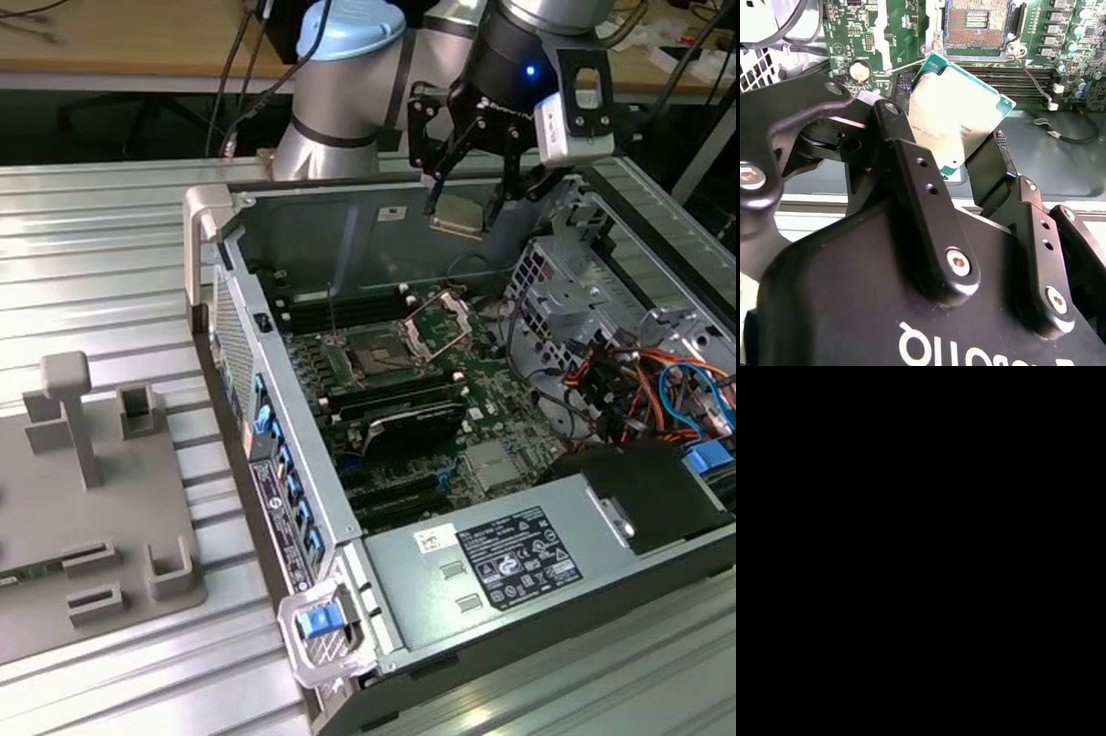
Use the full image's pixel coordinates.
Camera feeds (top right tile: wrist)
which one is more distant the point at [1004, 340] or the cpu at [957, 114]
The cpu at [957, 114]
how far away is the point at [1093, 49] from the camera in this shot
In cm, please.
28.6 cm
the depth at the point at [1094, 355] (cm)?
7.6 cm
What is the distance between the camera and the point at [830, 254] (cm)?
6.4 cm
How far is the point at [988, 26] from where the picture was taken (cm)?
27.4 cm
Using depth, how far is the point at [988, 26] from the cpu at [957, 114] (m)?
0.175 m
